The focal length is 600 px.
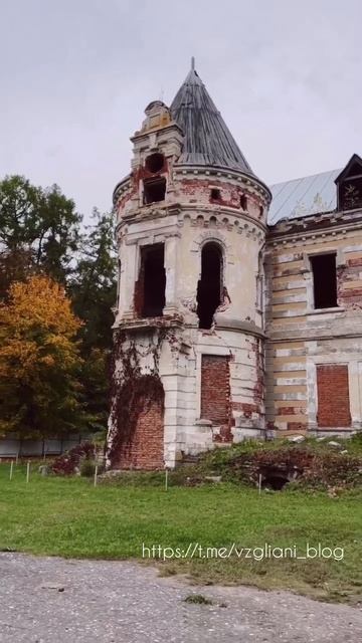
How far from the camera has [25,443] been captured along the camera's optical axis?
112 feet

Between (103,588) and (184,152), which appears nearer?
(103,588)

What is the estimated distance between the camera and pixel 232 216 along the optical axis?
23.0m

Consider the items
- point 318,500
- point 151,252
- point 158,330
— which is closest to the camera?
point 318,500

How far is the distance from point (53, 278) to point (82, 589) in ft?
113

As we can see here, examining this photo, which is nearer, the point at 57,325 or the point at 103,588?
the point at 103,588

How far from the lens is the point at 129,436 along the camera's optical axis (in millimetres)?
21219

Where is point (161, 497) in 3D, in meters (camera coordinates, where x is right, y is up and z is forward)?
(-0.54, -4.87, 16.45)

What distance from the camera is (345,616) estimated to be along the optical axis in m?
6.97

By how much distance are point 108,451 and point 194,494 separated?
5688mm

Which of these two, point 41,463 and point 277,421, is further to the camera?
point 41,463

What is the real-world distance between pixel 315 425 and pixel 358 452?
3986 millimetres

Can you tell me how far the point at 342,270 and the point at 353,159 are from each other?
4954 mm

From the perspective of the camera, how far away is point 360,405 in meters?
22.2

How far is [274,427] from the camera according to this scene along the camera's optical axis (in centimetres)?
2353

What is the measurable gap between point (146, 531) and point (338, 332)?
14.2 meters

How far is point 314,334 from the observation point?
23672 millimetres

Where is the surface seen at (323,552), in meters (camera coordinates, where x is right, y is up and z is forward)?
(2.37, -3.85, 9.93)

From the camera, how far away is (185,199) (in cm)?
2270

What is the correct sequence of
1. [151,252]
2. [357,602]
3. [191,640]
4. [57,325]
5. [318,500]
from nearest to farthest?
[191,640]
[357,602]
[318,500]
[151,252]
[57,325]

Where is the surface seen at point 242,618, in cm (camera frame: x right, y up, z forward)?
(70, -336, 673)

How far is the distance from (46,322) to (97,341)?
1101cm

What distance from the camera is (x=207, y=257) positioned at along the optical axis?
84.7 feet
